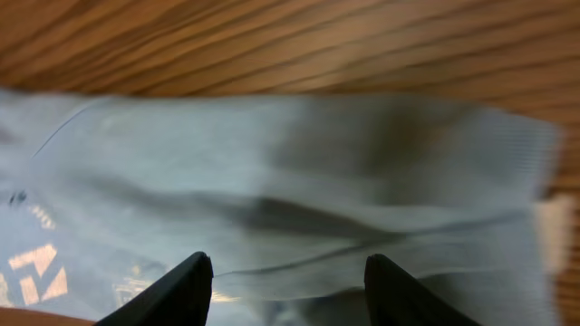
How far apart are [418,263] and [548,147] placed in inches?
3.06

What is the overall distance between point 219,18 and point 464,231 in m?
0.16

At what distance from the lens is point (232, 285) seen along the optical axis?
175 millimetres

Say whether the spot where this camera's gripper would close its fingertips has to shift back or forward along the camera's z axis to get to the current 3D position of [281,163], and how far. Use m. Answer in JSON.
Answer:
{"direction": "forward", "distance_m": 0.057}

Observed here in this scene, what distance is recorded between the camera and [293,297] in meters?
0.17

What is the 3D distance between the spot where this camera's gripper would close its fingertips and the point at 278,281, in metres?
0.08

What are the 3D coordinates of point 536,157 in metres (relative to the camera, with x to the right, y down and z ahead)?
(0.108, -0.002, 0.127)

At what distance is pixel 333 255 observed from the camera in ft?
0.52

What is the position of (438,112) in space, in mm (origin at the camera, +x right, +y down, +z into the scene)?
(68, -22, 132)

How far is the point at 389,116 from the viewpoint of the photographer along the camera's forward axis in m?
0.14

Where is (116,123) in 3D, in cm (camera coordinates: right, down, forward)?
(-9.8, -2.2, 16.7)

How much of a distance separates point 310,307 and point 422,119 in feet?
0.39

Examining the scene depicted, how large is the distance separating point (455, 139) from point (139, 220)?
0.18 meters

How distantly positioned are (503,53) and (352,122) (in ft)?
0.22

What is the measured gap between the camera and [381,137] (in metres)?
0.14

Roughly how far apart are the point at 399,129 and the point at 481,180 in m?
0.04

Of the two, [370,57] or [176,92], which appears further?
[176,92]

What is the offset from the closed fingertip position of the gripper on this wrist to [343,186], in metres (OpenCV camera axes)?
(0.028, -0.022, 0.053)

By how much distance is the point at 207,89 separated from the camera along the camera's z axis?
15.6cm

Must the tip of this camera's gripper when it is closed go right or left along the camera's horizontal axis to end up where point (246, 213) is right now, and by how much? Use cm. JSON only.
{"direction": "left", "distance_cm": 2.2}

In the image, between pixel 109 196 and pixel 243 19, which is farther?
pixel 109 196

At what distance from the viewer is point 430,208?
0.14 metres

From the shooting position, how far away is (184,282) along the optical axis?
7.3 centimetres

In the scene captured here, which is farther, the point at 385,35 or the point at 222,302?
the point at 222,302

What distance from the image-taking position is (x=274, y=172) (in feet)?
0.50
